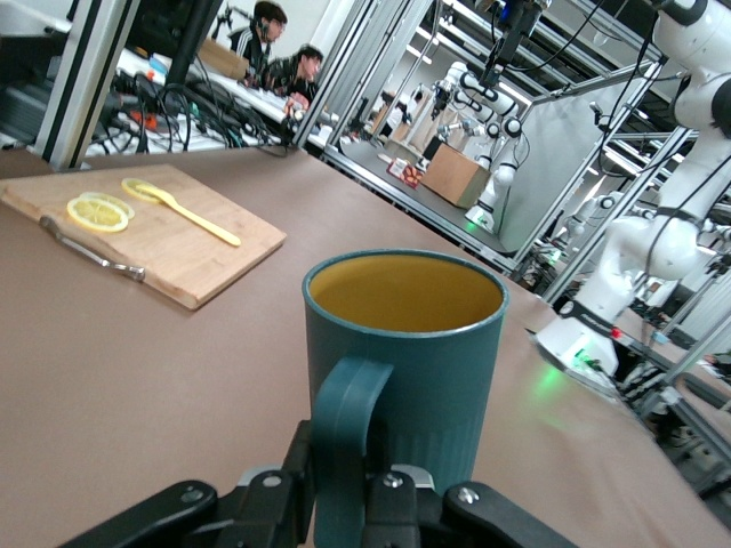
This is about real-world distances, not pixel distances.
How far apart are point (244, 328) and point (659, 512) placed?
68.3 cm

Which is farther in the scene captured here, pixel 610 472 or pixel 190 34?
pixel 190 34

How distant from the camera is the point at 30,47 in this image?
58.6 centimetres

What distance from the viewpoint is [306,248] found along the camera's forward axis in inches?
32.37

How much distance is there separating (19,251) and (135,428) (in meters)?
0.221

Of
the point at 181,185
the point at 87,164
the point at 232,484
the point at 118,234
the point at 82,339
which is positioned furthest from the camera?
the point at 181,185

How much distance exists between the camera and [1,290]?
0.355m

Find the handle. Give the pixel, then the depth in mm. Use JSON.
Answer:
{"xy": [343, 438], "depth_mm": 125}

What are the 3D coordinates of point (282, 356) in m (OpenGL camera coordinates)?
(-0.096, -0.086, -0.490)

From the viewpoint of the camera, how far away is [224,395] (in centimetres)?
39.0

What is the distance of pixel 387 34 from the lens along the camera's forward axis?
6.673 feet

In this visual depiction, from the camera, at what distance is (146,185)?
0.618 metres

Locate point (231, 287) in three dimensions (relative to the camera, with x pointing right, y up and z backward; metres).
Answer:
(-0.173, -0.010, -0.556)

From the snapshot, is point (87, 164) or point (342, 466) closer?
point (342, 466)

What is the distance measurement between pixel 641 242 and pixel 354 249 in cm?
65.4

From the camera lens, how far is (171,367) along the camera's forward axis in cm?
38.6

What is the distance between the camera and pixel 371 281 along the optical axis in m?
0.209

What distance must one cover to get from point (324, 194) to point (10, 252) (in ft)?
3.076
